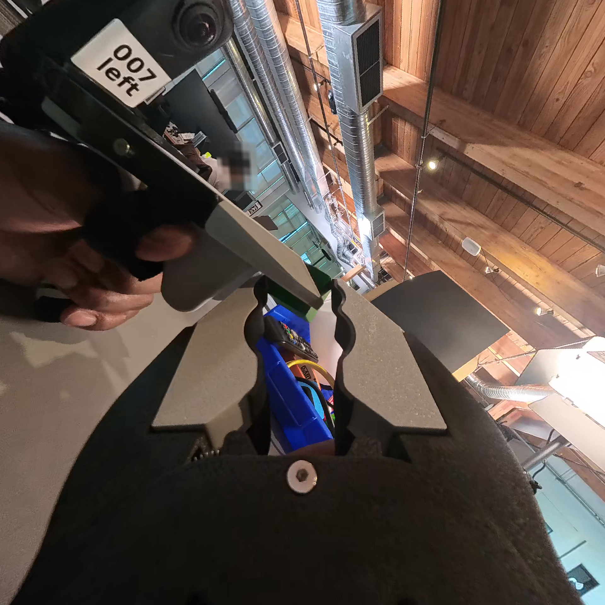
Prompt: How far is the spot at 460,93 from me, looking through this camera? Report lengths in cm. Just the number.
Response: 258.5

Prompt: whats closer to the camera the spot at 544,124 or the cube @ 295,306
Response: cube @ 295,306

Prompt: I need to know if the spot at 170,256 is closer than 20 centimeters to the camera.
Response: yep

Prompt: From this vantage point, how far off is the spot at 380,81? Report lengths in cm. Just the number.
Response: 256.0

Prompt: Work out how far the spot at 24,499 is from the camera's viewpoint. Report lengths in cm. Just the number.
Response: 9.7

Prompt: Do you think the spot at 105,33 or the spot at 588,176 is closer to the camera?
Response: spot at 105,33

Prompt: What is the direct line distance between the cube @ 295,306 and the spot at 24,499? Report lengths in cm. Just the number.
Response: 13.0

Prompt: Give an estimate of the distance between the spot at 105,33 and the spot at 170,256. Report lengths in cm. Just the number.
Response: 10.6

